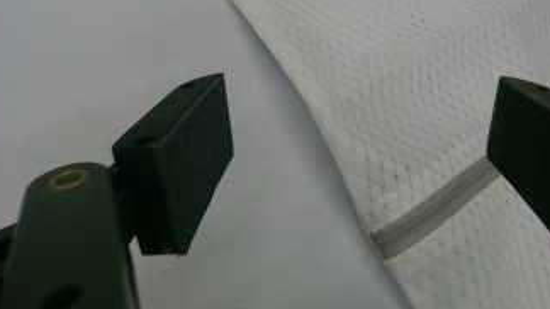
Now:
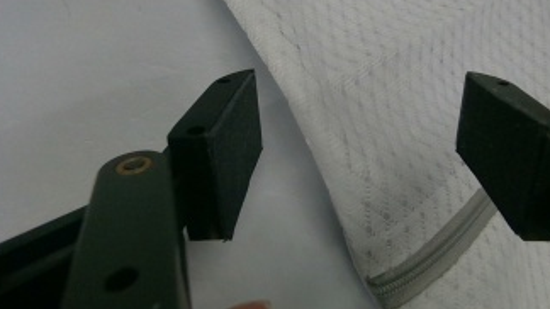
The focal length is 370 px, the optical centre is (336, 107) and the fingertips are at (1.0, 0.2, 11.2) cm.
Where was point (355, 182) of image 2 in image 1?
[359, 162]
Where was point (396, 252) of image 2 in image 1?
[390, 212]
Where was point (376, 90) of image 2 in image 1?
[375, 100]
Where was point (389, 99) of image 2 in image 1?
[387, 105]
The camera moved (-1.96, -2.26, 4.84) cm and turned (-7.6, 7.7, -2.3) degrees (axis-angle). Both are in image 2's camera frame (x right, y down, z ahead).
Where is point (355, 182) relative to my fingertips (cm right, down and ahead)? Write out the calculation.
In image 1: (359, 162)
Lens distortion: small
Without the rotation = (359, 162) rotated by (7.6, -7.7, 2.3) degrees = (308, 112)
Disparity in y = 112 − 182 = -70 px
Pixels from centre = 112 − 107 = 5 px
Depth = (focal length × move down − pixels from centre × move ahead) ÷ disparity = (370 × (-2.26) − 5 × 4.84) ÷ (-70) = (-836.2 − 24.2) ÷ (-70) = -860.4 ÷ (-70) = 12.3 cm
Right of the camera = (x − centre x) × depth ÷ focal length = (355 − 336) × 12.3 ÷ 370 = 0.6 cm
Down from the camera = (y − centre y) × depth ÷ focal length = (182 − 107) × 12.3 ÷ 370 = 2.5 cm
From the fingertips = (right, down, depth) − fingertips = (0.6, 2.5, 12.3) − (1.0, 0.2, 11.2) = (-0.4, 2.3, 1.1) cm
Is that point where the fingertips would close? no
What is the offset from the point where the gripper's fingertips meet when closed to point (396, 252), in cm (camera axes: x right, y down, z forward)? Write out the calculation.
In image 1: (390, 212)
Lens distortion: small
Without the rotation = (390, 212) rotated by (7.6, -7.7, 2.3) degrees = (336, 161)
Disparity in y = 161 − 252 = -91 px
Pixels from centre = 161 − 107 = 54 px
Depth = (focal length × move down − pixels from centre × move ahead) ÷ disparity = (370 × (-2.26) − 54 × 4.84) ÷ (-91) = (-836.2 − 261.36) ÷ (-91) = -1097.56 ÷ (-91) = 12.1 cm
Right of the camera = (x − centre x) × depth ÷ focal length = (396 − 336) × 12.1 ÷ 370 = 2.0 cm
Down from the camera = (y − centre y) × depth ÷ focal length = (252 − 107) × 12.1 ÷ 370 = 4.7 cm
From the fingertips = (right, down, depth) − fingertips = (2.0, 4.7, 12.1) − (1.0, 0.2, 11.2) = (1.0, 4.5, 0.9) cm
Is that point where the fingertips would close? no
